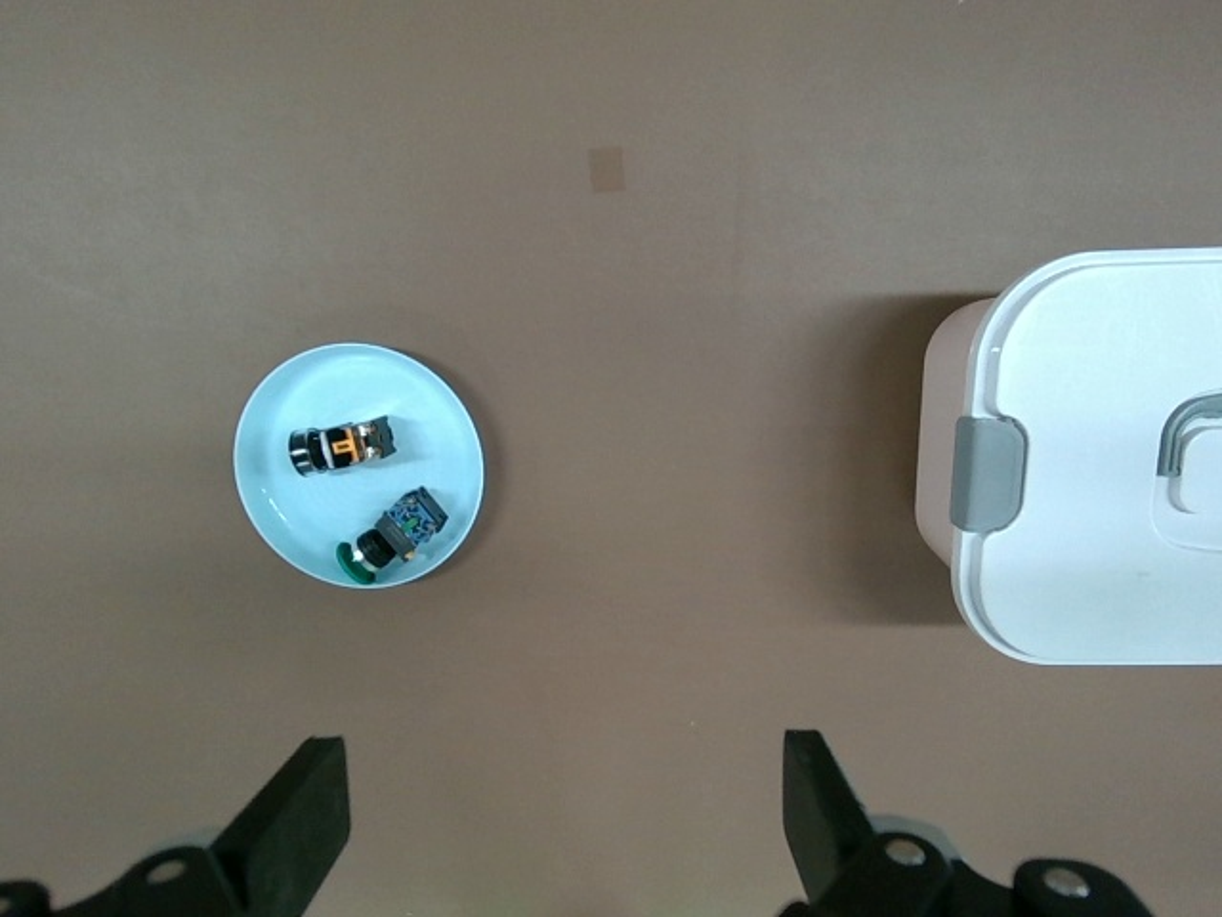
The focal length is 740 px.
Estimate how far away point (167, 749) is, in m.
0.613
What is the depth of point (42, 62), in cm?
50.9
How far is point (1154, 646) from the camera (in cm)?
43.2
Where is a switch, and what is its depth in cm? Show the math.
Pixel: (340, 446)
Edge pixels: (289, 455), (392, 438)
Apparent size = √((392 − 289)² + (455 − 438)²) = 104 px
Physical size ≈ 7.3 cm
Distance from the camera = focal length × physical size / apparent size = 740 × 7.3 / 104 = 51.9 cm
